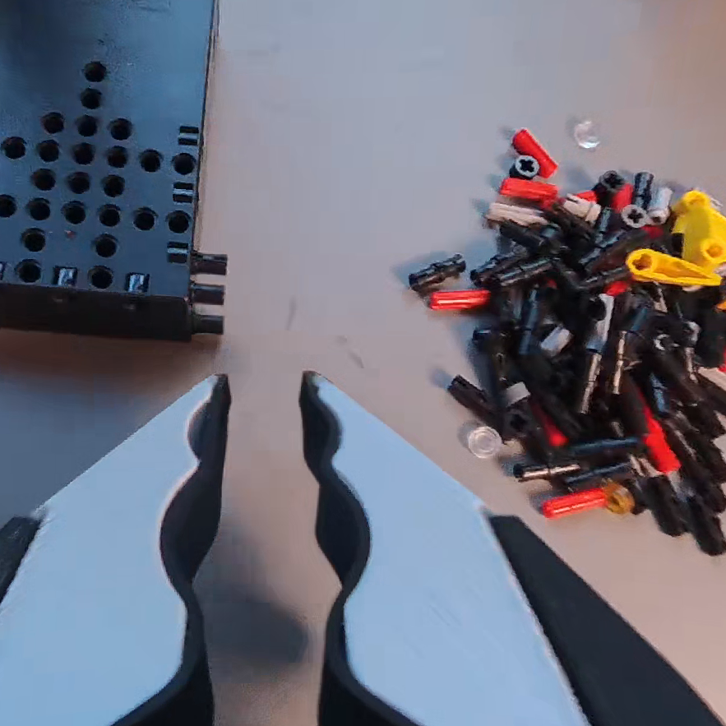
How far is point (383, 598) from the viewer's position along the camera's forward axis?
3.12 inches

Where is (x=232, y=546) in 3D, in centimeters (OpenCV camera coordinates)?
(-3.3, 4.5, 15.4)

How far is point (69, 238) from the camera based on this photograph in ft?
0.491

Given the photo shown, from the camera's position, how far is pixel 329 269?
189 mm

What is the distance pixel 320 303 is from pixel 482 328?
4.4 centimetres

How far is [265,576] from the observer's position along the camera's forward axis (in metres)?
0.152

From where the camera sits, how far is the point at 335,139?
0.677ft

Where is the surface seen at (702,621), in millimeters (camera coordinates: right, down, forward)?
(83, 66, 171)

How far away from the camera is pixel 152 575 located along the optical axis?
79 millimetres

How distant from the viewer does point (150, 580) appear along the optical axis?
7.8cm

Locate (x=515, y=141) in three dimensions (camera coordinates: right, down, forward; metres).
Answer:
(0.042, -0.063, 0.216)

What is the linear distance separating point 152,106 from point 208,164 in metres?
0.028

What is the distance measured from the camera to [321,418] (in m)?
0.123

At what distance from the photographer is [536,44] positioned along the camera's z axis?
9.29 inches
